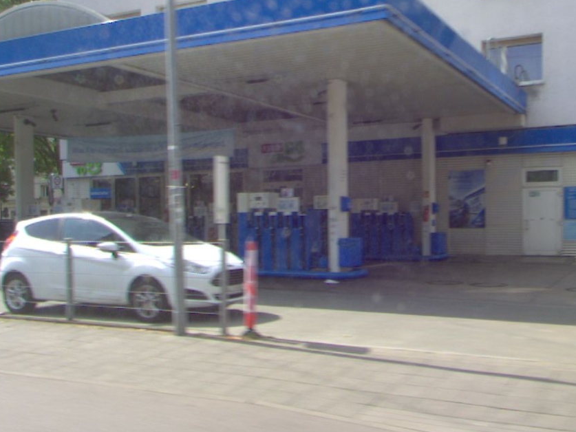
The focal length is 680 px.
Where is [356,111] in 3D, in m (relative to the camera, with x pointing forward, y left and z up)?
(19.32, -2.01, 2.89)

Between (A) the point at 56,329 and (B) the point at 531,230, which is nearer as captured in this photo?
(A) the point at 56,329

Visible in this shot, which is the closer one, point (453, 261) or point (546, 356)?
point (546, 356)

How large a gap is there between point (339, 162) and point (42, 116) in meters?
10.3

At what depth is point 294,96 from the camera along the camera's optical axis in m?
17.2

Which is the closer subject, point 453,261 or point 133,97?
point 133,97

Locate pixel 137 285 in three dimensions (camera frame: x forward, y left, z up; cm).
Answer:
(912, 196, -89)

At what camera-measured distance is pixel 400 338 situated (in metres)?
7.67

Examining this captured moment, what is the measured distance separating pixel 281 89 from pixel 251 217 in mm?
3020

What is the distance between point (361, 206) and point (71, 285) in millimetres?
13653

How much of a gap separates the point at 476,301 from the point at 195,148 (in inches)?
334

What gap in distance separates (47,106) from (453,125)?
38.0ft

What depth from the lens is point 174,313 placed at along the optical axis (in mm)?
9995

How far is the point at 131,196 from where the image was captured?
31727 mm

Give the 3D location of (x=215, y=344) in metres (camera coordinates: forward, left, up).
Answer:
(7.51, 0.78, -1.36)

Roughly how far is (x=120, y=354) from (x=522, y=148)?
622 inches

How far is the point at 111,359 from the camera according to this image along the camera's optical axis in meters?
7.01

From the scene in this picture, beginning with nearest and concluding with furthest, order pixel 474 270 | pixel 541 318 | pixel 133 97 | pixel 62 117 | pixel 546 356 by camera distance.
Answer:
pixel 546 356 → pixel 541 318 → pixel 474 270 → pixel 133 97 → pixel 62 117

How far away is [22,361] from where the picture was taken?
705cm

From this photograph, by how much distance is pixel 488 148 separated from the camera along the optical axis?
67.0 feet

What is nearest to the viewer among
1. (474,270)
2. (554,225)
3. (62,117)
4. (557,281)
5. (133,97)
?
(557,281)

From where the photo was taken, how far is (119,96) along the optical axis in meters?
18.6

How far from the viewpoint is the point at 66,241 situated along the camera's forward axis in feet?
30.6
